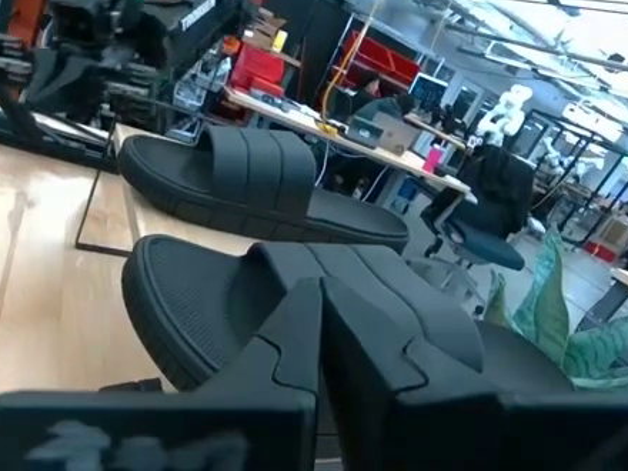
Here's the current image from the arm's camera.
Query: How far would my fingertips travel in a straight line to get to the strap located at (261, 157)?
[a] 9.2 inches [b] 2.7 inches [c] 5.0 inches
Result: a
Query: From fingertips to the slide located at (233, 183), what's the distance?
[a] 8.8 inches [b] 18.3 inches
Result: a
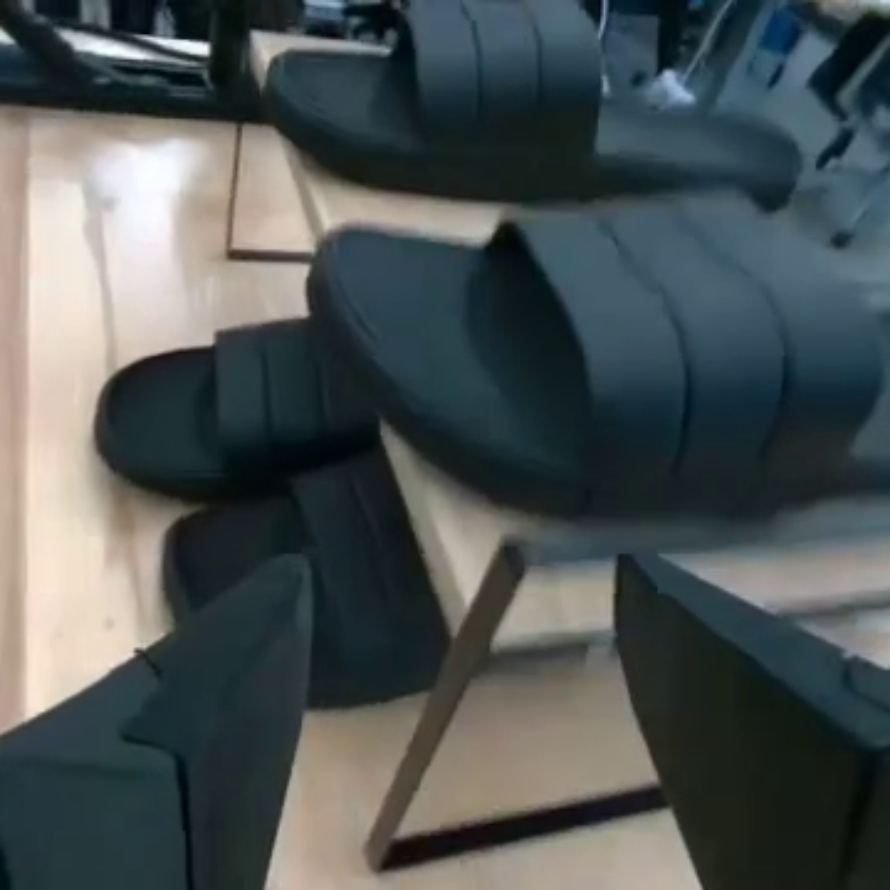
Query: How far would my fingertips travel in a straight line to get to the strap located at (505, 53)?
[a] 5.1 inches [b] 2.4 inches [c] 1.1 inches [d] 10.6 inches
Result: d
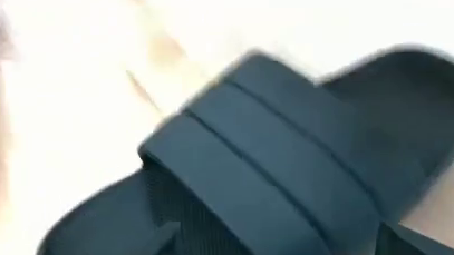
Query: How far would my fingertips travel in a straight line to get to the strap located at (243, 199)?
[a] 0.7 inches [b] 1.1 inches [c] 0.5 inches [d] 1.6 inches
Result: b
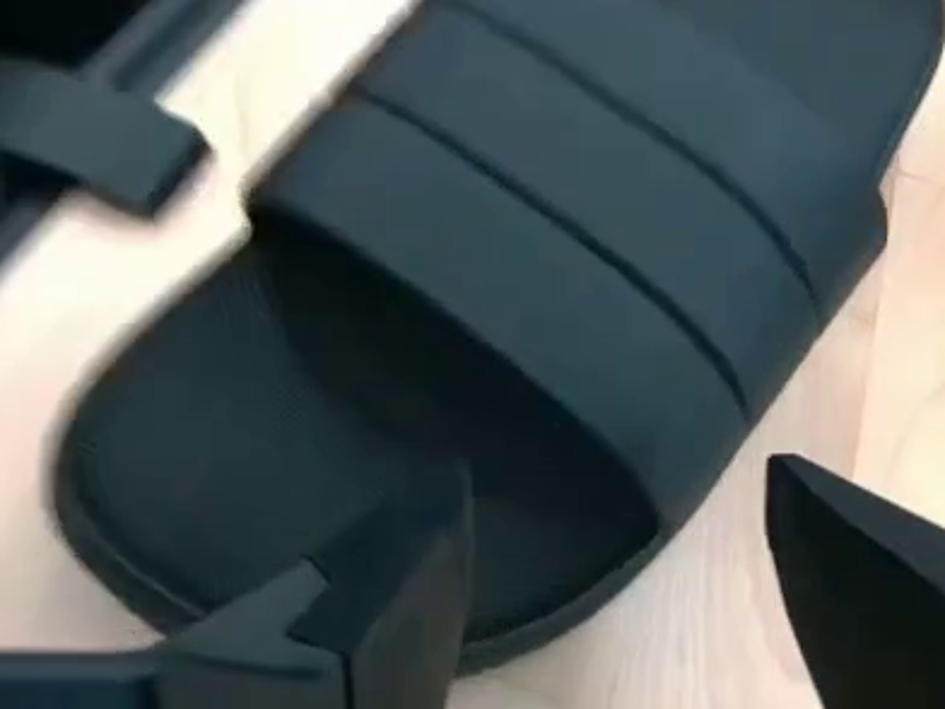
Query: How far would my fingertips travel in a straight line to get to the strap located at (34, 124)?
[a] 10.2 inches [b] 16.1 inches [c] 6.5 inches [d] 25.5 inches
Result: c
